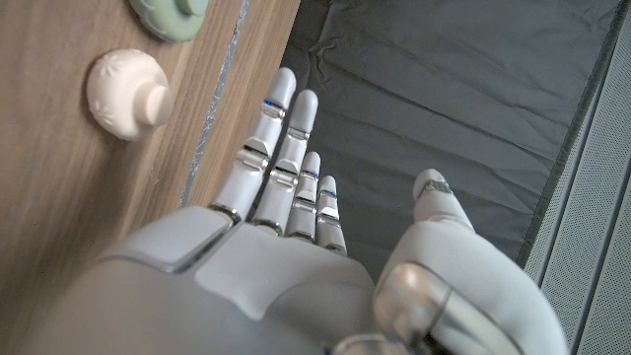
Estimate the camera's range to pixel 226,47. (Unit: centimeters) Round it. Roughly 25 cm.
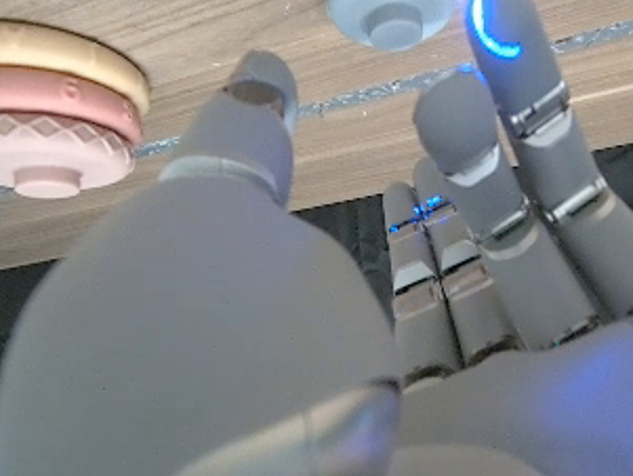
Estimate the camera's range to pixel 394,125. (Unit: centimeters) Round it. Roughly 38 cm.
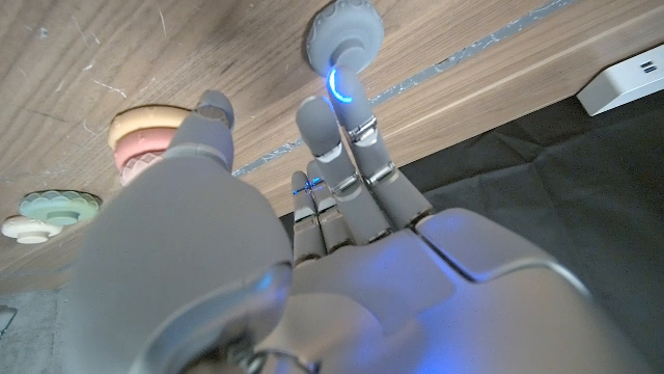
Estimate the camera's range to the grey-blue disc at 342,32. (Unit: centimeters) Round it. Roughly 16 cm.
